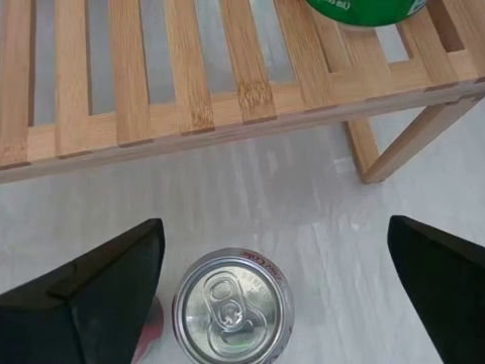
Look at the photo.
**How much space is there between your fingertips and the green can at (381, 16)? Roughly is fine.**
11 centimetres

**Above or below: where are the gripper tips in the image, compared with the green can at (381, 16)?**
below

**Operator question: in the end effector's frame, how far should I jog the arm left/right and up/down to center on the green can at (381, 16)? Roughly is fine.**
5 centimetres to the right, 7 centimetres up

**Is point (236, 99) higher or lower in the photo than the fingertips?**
higher

